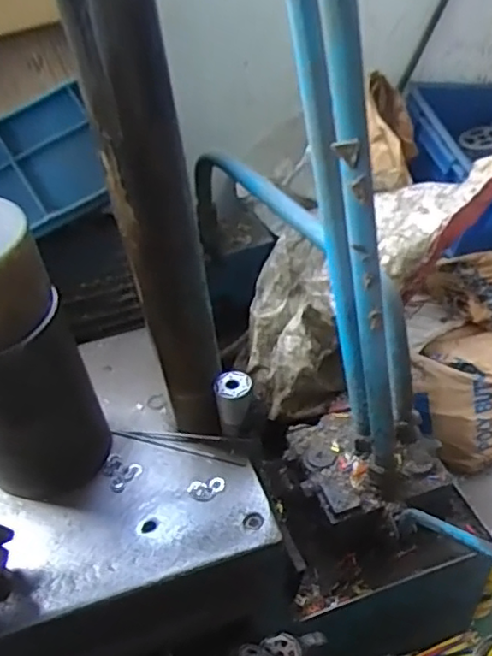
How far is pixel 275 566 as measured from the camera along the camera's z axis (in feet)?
1.938

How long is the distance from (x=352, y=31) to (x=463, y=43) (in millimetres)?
809

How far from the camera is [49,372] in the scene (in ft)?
1.944

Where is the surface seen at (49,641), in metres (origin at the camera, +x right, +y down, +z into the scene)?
(-0.184, 0.291, 0.544)

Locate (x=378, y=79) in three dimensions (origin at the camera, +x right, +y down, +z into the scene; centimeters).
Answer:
(21.2, -37.4, 107.1)

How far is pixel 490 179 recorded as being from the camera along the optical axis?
762 mm

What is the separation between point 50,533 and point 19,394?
0.144m

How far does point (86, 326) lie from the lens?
0.932 metres

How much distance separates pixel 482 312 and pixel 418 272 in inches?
15.89

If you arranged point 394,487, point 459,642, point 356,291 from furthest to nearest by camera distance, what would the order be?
point 459,642 > point 394,487 > point 356,291

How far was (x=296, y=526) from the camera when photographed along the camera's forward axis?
76.9 cm

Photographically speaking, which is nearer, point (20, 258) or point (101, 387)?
point (20, 258)

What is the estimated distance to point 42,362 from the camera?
1.910ft

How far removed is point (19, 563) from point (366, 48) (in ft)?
3.089

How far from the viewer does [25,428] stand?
0.599 m

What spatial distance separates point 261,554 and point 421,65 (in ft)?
3.096

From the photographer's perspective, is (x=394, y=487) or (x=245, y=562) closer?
(x=245, y=562)

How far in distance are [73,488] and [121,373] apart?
181mm

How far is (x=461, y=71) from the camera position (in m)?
1.227

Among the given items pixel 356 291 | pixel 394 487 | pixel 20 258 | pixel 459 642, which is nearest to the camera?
pixel 20 258

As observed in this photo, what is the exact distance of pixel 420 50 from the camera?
46.03 inches

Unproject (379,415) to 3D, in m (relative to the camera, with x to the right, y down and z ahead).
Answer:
(0.142, 0.095, 0.649)
